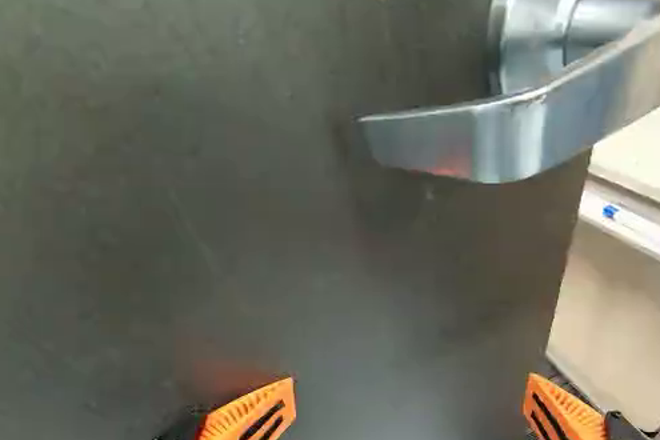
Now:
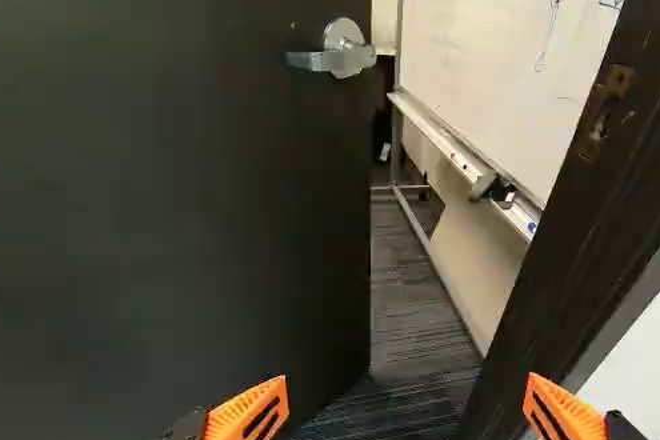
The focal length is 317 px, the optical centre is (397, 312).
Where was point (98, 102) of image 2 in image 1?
out of view
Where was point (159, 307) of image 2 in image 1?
out of view
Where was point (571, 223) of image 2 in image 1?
out of view
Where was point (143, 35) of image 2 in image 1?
out of view
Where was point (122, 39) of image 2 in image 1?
out of view
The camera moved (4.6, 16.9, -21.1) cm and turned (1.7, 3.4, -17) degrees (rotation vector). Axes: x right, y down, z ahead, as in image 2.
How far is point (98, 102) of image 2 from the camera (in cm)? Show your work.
Match in image 1: out of view, so can't triangulate
Depth ≈ 36.9 cm
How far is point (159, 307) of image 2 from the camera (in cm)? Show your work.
Match in image 1: out of view, so can't triangulate
Depth ≈ 54.7 cm
